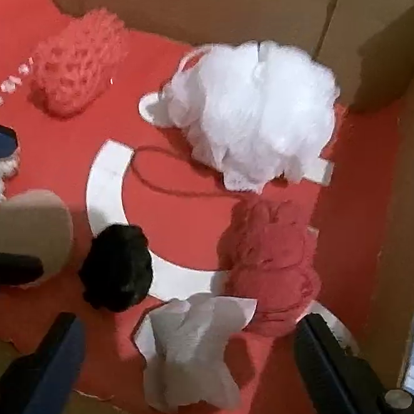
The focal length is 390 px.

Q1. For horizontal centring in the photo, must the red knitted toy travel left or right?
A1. Left.

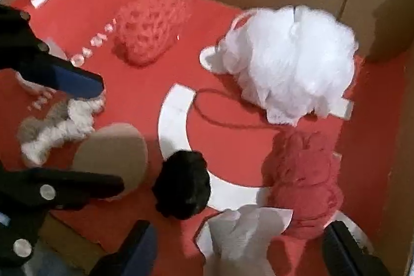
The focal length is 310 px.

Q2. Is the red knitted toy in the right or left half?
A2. Right.

